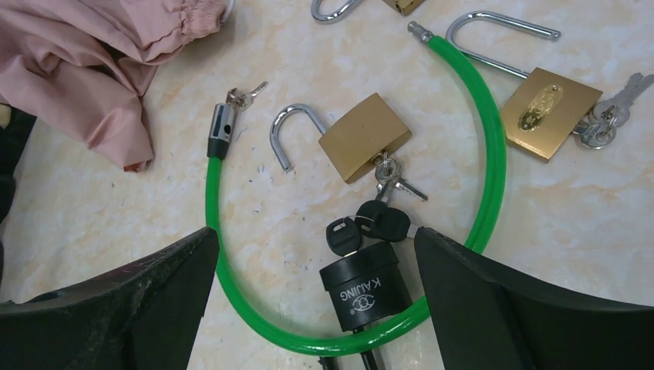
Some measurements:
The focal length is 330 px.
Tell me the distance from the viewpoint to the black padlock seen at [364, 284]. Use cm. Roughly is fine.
roughly 23 cm
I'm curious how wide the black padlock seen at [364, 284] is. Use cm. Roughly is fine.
roughly 5 cm
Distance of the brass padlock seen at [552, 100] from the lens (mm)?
roughly 228 mm
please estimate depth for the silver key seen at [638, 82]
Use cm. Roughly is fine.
roughly 22 cm
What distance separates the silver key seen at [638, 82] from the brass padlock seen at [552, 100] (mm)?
roughly 51 mm
